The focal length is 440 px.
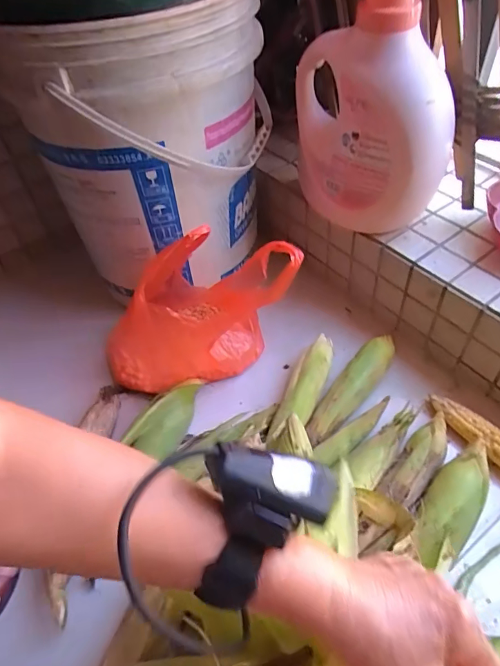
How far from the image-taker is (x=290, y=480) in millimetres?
237

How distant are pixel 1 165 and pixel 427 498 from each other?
0.78 m

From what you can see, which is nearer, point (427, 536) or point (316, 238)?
point (427, 536)

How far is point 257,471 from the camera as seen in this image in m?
0.23

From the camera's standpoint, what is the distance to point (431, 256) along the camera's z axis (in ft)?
1.86

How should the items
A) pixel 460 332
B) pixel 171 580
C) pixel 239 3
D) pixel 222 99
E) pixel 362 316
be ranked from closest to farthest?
pixel 171 580 → pixel 239 3 → pixel 222 99 → pixel 460 332 → pixel 362 316

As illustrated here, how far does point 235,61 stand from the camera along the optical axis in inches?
19.07

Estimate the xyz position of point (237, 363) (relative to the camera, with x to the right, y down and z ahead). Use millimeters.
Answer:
(-17, 42, 613)

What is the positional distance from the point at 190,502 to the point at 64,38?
42.1cm

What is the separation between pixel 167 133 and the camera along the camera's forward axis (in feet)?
1.60

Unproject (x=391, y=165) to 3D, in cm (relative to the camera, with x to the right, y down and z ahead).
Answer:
(16.3, -19.3, 51.1)

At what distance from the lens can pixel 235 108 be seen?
20.89 inches

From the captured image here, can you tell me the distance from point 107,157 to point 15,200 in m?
0.36

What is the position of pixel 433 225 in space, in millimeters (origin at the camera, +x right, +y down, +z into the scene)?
(251, -147, 609)

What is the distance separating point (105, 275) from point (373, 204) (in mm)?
410

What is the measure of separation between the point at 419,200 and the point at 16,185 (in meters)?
0.65

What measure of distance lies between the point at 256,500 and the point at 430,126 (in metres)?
0.45

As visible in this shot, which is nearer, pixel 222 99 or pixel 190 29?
pixel 190 29

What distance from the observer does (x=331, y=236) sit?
671 millimetres

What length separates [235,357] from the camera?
0.60 metres

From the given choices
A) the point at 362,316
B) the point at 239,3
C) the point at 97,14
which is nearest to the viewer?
the point at 97,14

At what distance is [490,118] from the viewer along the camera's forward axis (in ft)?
1.71

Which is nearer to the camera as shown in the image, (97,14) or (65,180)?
(97,14)
